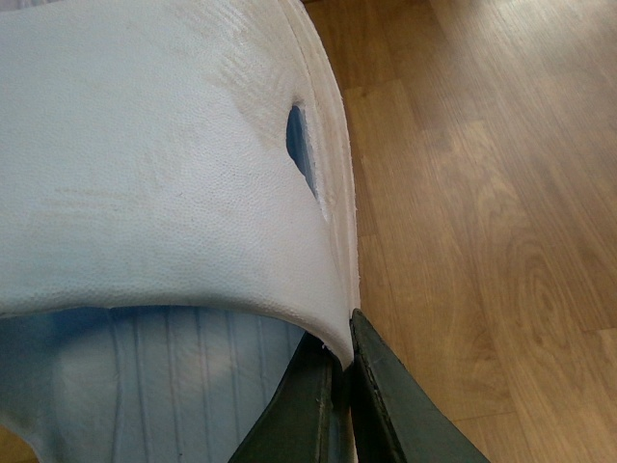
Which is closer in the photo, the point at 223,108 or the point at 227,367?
the point at 223,108

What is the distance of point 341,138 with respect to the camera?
11.4 cm

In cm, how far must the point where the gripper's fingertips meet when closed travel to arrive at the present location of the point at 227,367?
3.9

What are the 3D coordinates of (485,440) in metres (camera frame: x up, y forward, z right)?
(-0.229, 0.425, 0.197)

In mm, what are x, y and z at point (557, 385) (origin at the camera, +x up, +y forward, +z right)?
(-169, 430, 282)

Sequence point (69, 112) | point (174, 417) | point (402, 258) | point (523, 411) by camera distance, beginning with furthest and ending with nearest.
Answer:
point (402, 258)
point (523, 411)
point (174, 417)
point (69, 112)

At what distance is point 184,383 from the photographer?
0.379 ft

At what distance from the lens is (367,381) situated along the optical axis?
0.07 metres

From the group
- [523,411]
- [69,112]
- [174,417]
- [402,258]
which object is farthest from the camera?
[402,258]

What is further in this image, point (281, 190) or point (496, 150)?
point (496, 150)

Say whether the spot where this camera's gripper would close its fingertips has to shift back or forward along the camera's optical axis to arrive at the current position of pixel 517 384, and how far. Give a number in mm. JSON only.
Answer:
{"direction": "forward", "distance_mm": 338}

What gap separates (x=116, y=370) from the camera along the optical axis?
0.12 m

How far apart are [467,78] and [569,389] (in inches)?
19.14

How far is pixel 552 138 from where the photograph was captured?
57.9 centimetres

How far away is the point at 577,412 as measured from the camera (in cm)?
41.7

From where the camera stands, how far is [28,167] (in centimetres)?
6.1

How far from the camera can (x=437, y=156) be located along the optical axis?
591 millimetres

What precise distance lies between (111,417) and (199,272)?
3.47 inches

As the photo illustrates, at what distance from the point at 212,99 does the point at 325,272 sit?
0.131ft

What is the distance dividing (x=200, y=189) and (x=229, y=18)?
1.54 inches

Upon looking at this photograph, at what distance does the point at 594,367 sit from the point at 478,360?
0.410ft

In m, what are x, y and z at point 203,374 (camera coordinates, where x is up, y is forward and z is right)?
(-0.042, 0.115, -0.032)

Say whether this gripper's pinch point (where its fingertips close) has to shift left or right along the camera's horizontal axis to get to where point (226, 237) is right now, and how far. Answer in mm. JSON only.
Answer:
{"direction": "left", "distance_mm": 21}

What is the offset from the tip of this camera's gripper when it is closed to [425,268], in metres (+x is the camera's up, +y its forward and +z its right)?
(-0.021, 0.417, 0.150)

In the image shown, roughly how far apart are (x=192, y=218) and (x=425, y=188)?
1.795 feet

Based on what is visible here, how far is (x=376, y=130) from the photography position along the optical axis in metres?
0.63

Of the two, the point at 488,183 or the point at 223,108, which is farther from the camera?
the point at 488,183
